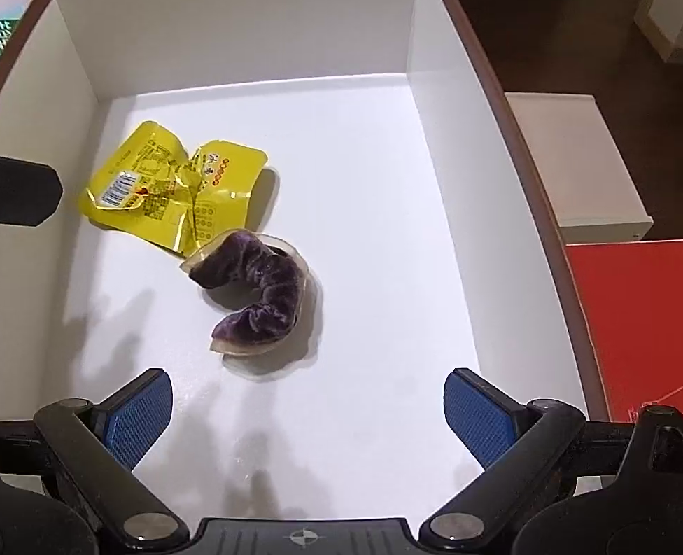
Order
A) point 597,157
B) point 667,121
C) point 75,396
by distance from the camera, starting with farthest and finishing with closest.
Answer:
point 667,121 > point 597,157 > point 75,396

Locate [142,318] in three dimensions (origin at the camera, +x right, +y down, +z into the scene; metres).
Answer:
(-0.110, 0.024, 0.275)

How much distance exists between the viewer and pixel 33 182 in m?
0.124

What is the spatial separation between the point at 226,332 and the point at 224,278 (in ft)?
0.100

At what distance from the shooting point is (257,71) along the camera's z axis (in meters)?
0.355

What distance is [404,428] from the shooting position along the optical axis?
25.0cm

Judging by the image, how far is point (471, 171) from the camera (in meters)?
0.252

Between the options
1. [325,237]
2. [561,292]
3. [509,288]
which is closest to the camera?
[561,292]

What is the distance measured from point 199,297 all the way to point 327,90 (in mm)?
179

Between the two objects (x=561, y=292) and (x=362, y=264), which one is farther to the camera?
(x=362, y=264)

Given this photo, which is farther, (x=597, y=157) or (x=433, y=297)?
(x=597, y=157)

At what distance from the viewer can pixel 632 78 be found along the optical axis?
1504 millimetres

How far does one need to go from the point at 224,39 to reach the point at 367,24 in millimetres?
99

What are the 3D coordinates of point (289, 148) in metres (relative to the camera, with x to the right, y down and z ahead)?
(-0.034, -0.084, 0.334)

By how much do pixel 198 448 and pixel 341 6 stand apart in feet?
0.926

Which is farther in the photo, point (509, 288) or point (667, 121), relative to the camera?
point (667, 121)

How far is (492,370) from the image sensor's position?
0.244 m

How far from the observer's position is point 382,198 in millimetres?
315

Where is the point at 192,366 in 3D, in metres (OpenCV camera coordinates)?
(-0.077, 0.047, 0.263)

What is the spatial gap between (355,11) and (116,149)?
7.49 inches

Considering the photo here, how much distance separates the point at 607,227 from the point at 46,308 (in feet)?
2.793

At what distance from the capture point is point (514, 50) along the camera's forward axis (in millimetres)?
1531

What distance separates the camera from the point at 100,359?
263 mm
